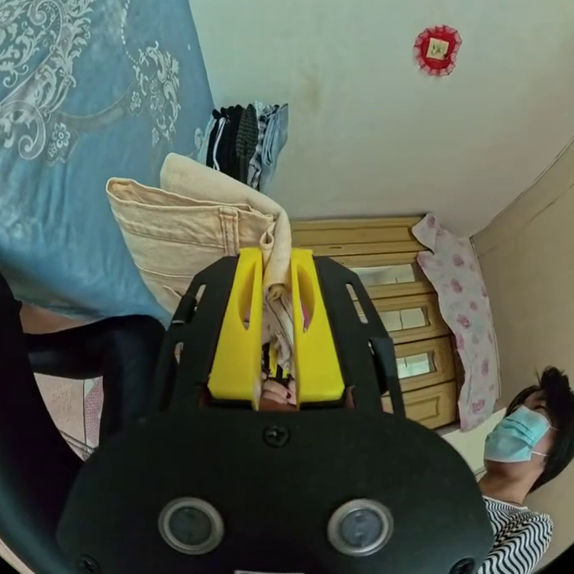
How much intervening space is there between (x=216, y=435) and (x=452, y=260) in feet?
9.879

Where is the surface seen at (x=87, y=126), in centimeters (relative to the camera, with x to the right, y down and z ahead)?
(-39.2, -30.1, 28.4)

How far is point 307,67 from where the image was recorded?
0.933 meters

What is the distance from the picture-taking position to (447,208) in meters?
2.292

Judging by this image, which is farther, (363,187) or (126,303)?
(363,187)

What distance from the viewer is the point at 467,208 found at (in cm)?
227.8

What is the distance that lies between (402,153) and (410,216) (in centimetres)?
104.5

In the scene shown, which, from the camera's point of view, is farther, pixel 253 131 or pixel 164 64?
pixel 253 131

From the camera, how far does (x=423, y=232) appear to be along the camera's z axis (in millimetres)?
2364

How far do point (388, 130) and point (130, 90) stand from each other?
162.4 centimetres

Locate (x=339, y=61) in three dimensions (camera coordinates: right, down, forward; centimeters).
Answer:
(31.3, -121.8, 89.4)

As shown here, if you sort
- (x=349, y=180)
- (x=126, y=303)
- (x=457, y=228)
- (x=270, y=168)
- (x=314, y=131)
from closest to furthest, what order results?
1. (x=126, y=303)
2. (x=270, y=168)
3. (x=314, y=131)
4. (x=349, y=180)
5. (x=457, y=228)

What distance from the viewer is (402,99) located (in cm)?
110.6

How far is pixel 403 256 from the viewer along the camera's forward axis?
7.624 ft

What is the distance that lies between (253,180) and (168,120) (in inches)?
21.00

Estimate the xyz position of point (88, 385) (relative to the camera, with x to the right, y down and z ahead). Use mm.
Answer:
(-1091, 593, 970)

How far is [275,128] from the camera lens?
3.444 ft

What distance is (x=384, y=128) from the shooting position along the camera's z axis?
135.2 cm

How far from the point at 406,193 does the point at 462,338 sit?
1.555 meters

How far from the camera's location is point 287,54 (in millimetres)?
856

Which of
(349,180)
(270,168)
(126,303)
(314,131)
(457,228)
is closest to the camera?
(126,303)

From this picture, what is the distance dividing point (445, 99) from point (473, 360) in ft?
7.501
